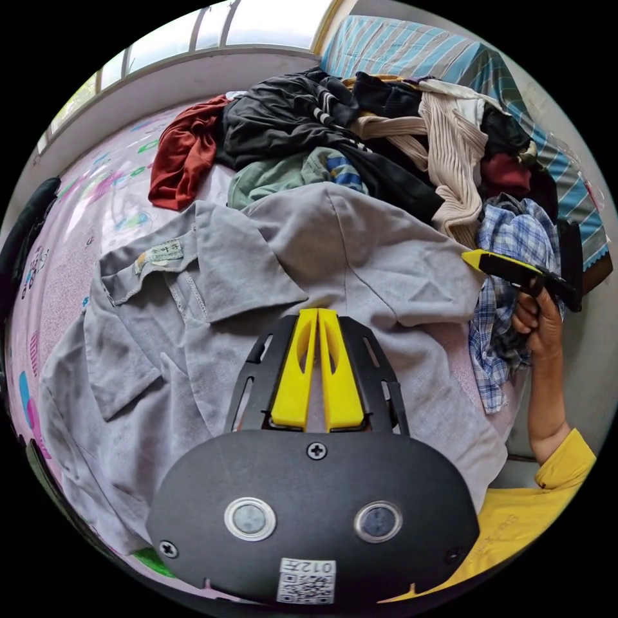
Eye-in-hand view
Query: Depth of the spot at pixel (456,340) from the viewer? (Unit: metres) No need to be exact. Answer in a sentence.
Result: Seen from the camera, the spot at pixel (456,340) lies at a depth of 0.28m.
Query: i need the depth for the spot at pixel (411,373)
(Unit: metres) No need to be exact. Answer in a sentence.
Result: The spot at pixel (411,373) appears at a camera distance of 0.22m.
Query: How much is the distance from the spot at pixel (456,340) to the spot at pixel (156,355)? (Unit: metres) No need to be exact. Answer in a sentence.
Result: The straight-line distance between the spot at pixel (456,340) and the spot at pixel (156,355) is 0.47m.
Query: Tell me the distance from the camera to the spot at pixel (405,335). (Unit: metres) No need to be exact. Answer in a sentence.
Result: The depth of the spot at pixel (405,335) is 0.23m.
